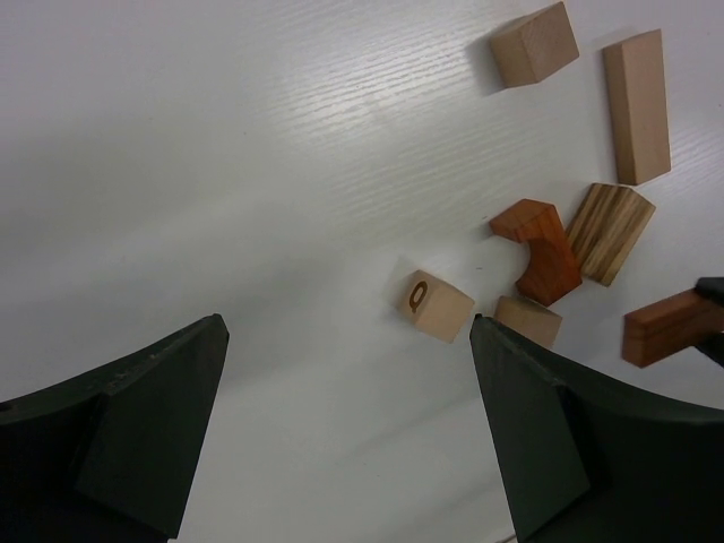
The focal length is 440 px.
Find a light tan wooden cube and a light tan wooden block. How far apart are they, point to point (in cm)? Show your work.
Light tan wooden cube: pixel (536, 322), depth ≈ 28.0 cm
Light tan wooden block: pixel (433, 304), depth ≈ 25.6 cm
Difference in the image plane ≈ 7.0 cm
Depth difference = 28.0 - 25.6 = 2.4 cm
Total distance = sqrt(difference in the image plane^2 + depth difference^2) = sqrt(7.0^2 + 2.4^2) = 7.4 cm
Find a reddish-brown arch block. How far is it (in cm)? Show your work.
Position in the image: (532, 223)
Opposite edges: (517, 203), (558, 299)
Size in the image = sqrt((558 - 517)^2 + (299 - 203)^2) = 104 px
True size ≈ 6.6 cm
Depth = focal length * true size / size in the image = 440 * 6.6 / 104 = 27.9 cm
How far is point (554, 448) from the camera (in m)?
0.085
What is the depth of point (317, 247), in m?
0.256
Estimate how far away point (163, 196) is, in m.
0.226
